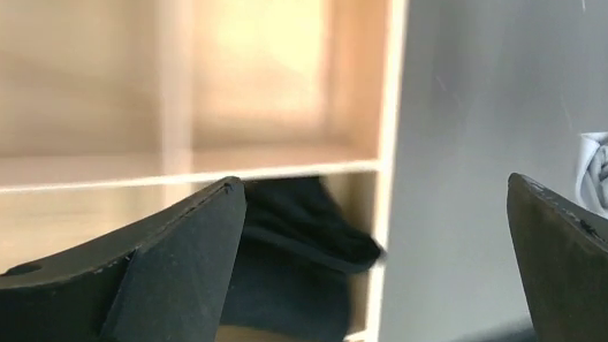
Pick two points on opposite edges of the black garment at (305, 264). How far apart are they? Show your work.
True size ≈ 8.2 cm
Opposite edges: (291, 336), (321, 185)
Size in the image = √((321 - 291)² + (336 - 185)²) = 154 px
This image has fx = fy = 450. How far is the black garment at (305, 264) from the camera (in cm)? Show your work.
Depth = focal length × true size / size in the image = 450 × 8.2 / 154 = 24.0 cm
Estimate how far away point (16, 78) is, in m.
0.208
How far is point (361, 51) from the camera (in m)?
0.273
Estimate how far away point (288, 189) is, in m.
0.239
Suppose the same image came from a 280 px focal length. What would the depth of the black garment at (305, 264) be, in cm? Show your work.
Depth = focal length × true size / size in the image = 280 × 8.2 / 154 = 14.9 cm
